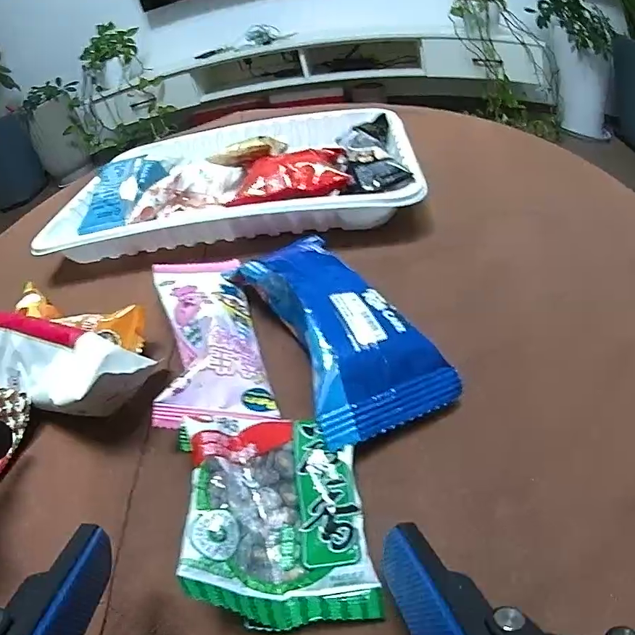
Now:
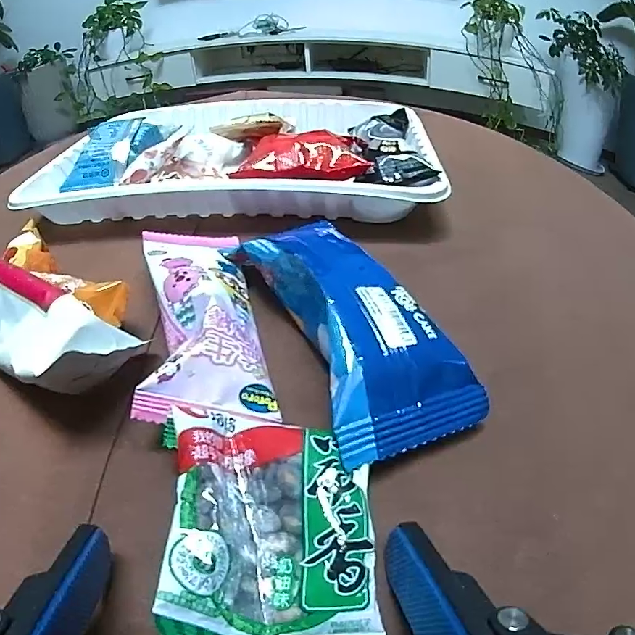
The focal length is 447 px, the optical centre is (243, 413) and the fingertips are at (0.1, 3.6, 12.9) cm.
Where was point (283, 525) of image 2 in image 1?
[283, 501]
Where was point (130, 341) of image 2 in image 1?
[148, 362]
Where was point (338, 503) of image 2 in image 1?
[325, 476]
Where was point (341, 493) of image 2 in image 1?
[328, 468]
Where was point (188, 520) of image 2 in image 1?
[202, 503]
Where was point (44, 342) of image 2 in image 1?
[78, 372]
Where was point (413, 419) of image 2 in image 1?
[389, 403]
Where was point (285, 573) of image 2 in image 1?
[288, 539]
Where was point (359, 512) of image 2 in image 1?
[344, 483]
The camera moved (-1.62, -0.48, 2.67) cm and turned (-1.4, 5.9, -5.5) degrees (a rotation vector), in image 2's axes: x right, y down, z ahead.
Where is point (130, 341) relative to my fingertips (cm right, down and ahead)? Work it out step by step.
In image 1: (148, 362)
Lens distortion: too large to triangulate
Depth ≈ 15.6 cm
Right of the camera ≈ -4.1 cm
Down from the camera ≈ -2.6 cm
From the fingertips = (right, down, depth) − fingertips = (-4.1, -2.6, 15.6) − (0.1, 3.6, 12.9) = (-4.2, -6.2, 2.7) cm
Between the fingers? no
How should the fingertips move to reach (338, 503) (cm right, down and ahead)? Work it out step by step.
In image 1: (325, 476)
Lens distortion: small
With the camera's turn undone = (325, 476) rotated by (1.4, -5.9, 5.5) degrees = (272, 469)
Shift in x = 272 − 338 = -66 px
Pixels from centre = 272 − 243 = 29 px
Depth = (focal length × move right − pixels from centre × move ahead) ÷ shift = (447 × (-1.62) − 29 × 2.67) ÷ (-66) = (-724.14 − 77.43) ÷ (-66) = -801.57 ÷ (-66) = 12.1 cm
Right of the camera = (x − centre x) × depth ÷ focal length = (338 − 243) × 12.1 ÷ 447 = 2.6 cm
Down from the camera = (y − centre y) × depth ÷ focal length = (503 − 413) × 12.1 ÷ 447 = 2.4 cm
From the fingertips = (right, down, depth) − fingertips = (2.6, 2.4, 12.1) − (0.1, 3.6, 12.9) = (2.5, -1.2, -0.8) cm
Between the fingers? maybe
